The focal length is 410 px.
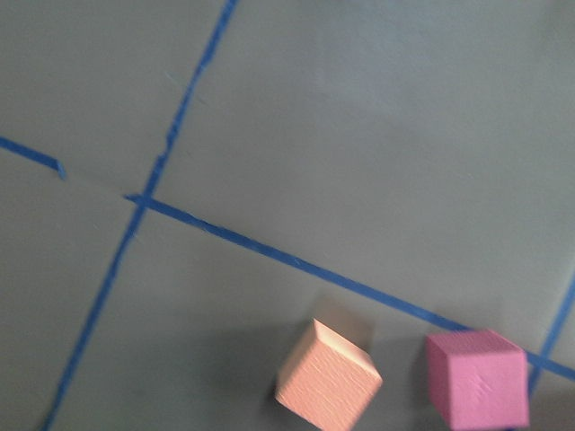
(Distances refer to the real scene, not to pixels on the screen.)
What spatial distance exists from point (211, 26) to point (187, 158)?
12.7cm

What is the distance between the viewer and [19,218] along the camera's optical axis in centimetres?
39.5

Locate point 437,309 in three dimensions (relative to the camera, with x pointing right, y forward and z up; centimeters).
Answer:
(14.3, 39.6, -9.1)

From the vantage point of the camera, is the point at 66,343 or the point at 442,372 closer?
the point at 442,372

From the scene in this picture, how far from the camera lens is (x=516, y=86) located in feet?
1.289

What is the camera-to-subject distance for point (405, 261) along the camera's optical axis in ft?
1.295

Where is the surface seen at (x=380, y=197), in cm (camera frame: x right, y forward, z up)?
(8.8, 39.4, 1.5)

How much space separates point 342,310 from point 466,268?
0.408 ft

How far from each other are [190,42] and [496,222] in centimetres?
33.7

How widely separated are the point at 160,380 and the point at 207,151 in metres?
0.225

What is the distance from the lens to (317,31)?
1.286 ft

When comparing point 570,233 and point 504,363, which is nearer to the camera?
point 504,363

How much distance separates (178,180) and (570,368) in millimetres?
419

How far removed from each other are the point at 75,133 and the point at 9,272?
5.82 inches

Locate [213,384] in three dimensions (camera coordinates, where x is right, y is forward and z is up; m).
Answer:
(-0.072, 0.400, -0.165)

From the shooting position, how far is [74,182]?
1.293 feet

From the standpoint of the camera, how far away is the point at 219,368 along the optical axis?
399 millimetres

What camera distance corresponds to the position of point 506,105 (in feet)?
1.289

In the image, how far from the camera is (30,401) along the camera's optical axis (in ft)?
1.312

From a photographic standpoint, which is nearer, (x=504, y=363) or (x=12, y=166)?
(x=504, y=363)

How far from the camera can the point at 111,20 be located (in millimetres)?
392
